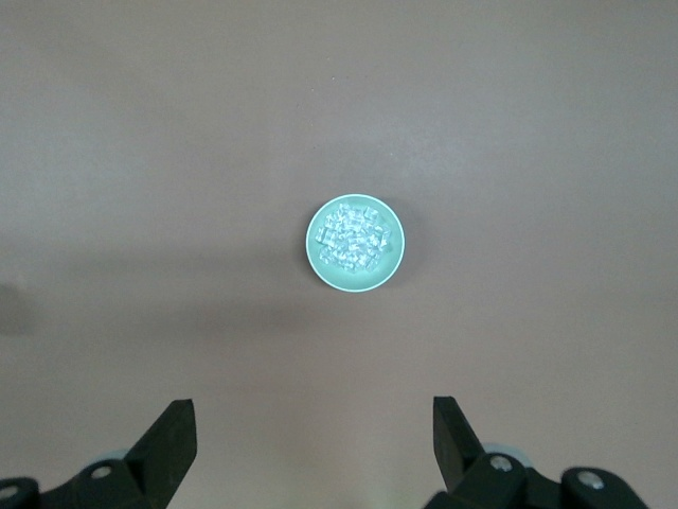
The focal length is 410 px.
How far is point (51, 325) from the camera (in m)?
0.638
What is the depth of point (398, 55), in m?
0.573
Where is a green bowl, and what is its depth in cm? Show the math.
Position in the image: (342, 280)
Endpoints: (306, 243), (404, 243)
Span in the image = 404 - 306 = 98 px
True span ≈ 13.6 cm
Depth = focal length * true span / span in the image = 410 * 13.6 / 98 = 56.9 cm
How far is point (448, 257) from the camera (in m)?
0.615
